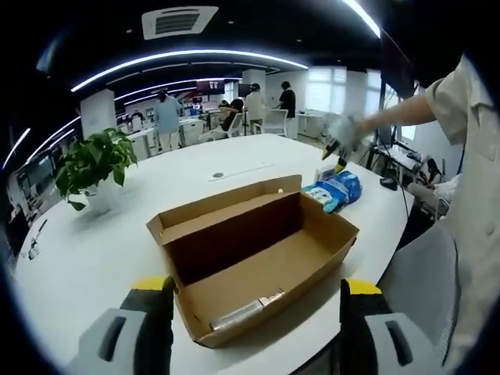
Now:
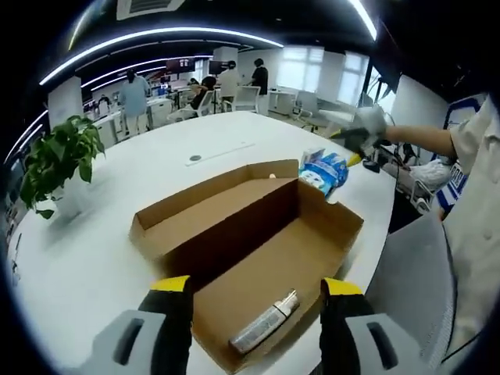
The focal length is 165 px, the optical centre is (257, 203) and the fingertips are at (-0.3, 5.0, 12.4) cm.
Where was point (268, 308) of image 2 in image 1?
[252, 301]
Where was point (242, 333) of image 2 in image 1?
[223, 319]
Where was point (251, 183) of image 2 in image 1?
[261, 197]
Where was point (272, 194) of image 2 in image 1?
[272, 203]
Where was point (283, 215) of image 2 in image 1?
[285, 224]
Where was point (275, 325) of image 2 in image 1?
[251, 314]
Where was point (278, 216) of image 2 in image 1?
[281, 225]
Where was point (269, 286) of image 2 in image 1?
[259, 283]
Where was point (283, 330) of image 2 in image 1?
[259, 318]
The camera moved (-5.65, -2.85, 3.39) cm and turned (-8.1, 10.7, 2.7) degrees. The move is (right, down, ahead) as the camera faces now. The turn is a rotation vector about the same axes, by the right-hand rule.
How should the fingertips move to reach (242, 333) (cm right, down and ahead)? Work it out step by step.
In image 1: (223, 319)
Lens distortion: too large to triangulate
Depth by eye ≈ 15.8 cm
Right of the camera ≈ -1.9 cm
Down from the camera ≈ 16.2 cm
From the fingertips = (right, down, depth) − fingertips = (-1.9, 16.2, 15.8) − (-0.3, 5.0, 12.4) = (-1.6, 11.2, 3.4) cm
If I closed now, would that point be between the fingertips? no
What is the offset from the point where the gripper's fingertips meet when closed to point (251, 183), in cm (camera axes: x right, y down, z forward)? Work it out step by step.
In image 1: (261, 197)
Lens distortion: small
With the camera's turn undone = (261, 197) rotated by (8.1, -10.7, -2.7) degrees = (229, 174)
Shift in x = 229 − 251 = -22 px
Pixels from centre = 229 − 257 = -28 px
Depth = (focal length × move right − pixels from centre × move ahead) ÷ shift = (165 × (-5.65) − (-28) × 3.39) ÷ (-22) = (-932.25 − (-94.92)) ÷ (-22) = -837.33 ÷ (-22) = 38.1 cm
Right of the camera = (x − centre x) × depth ÷ focal length = (251 − 257) × 38.1 ÷ 165 = -1.4 cm
Down from the camera = (y − centre y) × depth ÷ focal length = (183 − 203) × 38.1 ÷ 165 = -4.6 cm
From the fingertips = (right, down, depth) − fingertips = (-1.4, -4.6, 38.1) − (-0.3, 5.0, 12.4) = (-1.1, -9.6, 25.7) cm
If I closed now, would that point be between the fingertips? no
